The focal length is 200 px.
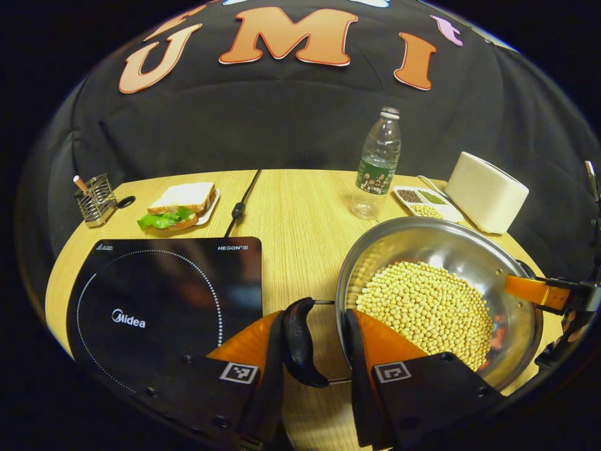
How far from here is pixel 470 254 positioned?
209mm

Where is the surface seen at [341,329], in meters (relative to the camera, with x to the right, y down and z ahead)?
(0.026, 0.077, 0.113)

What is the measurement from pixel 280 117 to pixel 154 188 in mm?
416

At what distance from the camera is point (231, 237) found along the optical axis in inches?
8.98

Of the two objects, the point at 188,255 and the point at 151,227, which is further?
the point at 151,227

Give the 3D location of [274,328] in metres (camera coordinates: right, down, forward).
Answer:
(-0.017, 0.073, 0.110)

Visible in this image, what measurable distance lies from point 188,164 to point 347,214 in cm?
52.5

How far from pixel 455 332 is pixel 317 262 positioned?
20.7cm

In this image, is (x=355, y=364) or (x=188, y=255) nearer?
(x=355, y=364)

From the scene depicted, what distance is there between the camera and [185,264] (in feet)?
0.615

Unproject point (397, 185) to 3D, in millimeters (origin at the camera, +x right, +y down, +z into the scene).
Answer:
(250, -118, 465)

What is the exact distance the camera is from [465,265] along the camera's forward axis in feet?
0.697

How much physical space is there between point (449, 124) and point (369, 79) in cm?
32.4

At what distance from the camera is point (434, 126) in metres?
0.452

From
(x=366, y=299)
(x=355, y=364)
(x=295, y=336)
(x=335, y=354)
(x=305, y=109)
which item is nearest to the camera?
(x=355, y=364)

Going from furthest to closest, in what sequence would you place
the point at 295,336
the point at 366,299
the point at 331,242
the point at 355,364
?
1. the point at 331,242
2. the point at 366,299
3. the point at 295,336
4. the point at 355,364

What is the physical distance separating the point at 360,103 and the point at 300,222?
0.403 meters

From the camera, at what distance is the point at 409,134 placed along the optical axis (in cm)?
47.7

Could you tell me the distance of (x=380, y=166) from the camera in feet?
0.946

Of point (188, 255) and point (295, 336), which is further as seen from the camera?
point (188, 255)

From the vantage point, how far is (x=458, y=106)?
1.244 feet

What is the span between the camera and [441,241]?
0.737 ft

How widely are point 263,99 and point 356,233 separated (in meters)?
0.460
